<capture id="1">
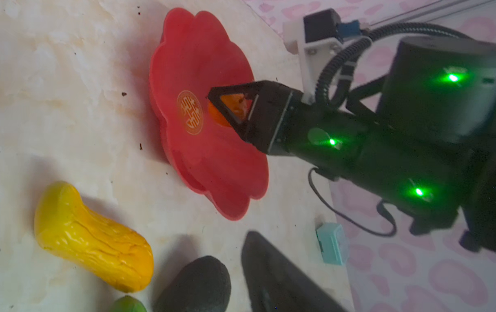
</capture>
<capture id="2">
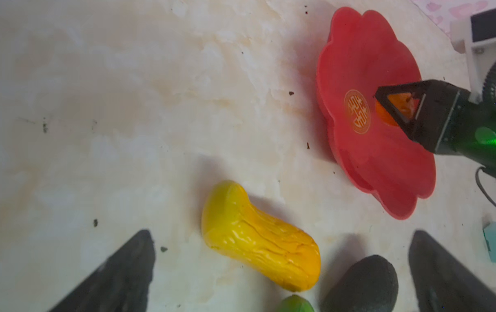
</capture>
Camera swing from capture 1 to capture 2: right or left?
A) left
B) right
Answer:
A
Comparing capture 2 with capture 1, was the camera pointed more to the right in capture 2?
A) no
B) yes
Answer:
A
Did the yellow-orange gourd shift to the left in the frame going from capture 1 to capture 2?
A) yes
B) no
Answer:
B
